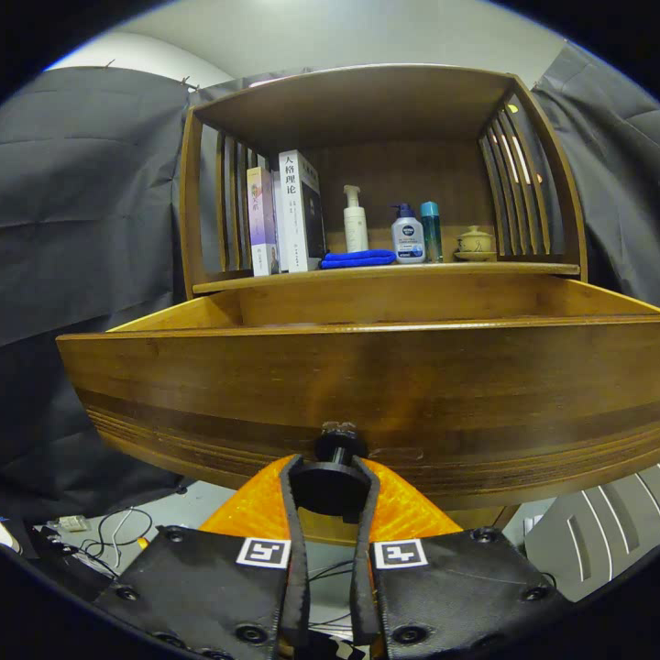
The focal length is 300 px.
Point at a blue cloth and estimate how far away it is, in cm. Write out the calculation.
Position in the image: (370, 258)
Edge pixels: (320, 261), (395, 256)
Apparent size = sqrt((395 - 320)**2 + (261 - 256)**2) = 75 px
Physical size ~ 13.4 cm
Distance = focal length * physical size / apparent size = 300 * 13.4 / 75 = 53.6 cm
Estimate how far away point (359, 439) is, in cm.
14.9
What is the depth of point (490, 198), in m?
0.546
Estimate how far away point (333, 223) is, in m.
0.646
